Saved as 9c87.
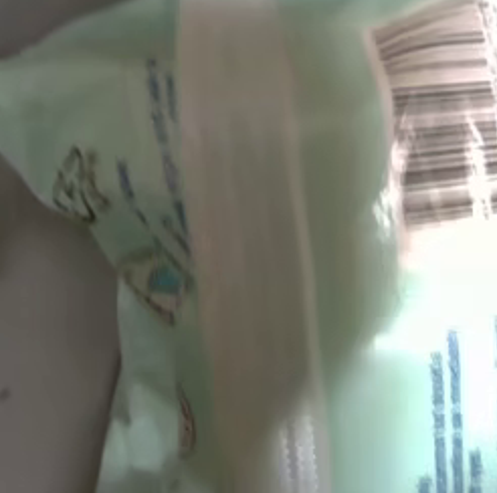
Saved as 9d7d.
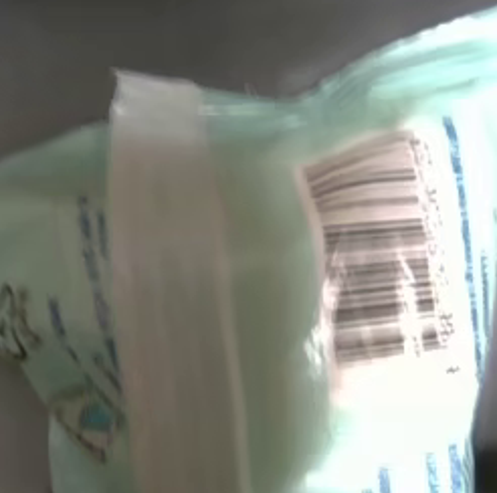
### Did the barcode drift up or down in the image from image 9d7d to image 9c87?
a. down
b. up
b

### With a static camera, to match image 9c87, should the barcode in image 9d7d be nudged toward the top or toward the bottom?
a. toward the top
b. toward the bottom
a

